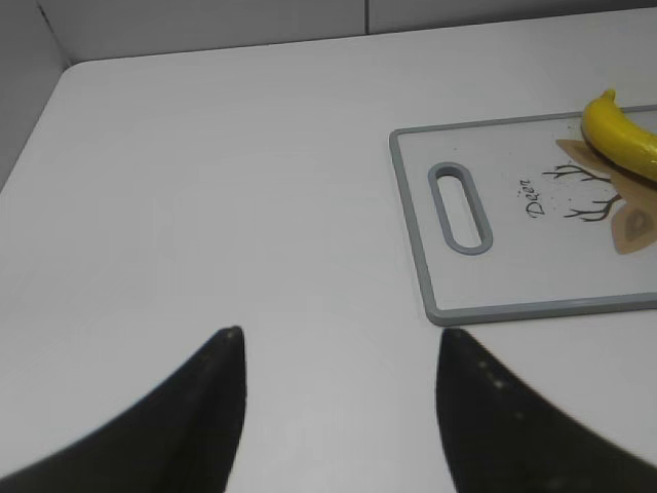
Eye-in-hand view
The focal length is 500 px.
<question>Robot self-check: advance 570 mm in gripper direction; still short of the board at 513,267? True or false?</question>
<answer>False.</answer>
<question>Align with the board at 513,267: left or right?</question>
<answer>Right.</answer>
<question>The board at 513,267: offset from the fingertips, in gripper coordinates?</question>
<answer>Right: 139 mm; down: 92 mm; forward: 259 mm.</answer>
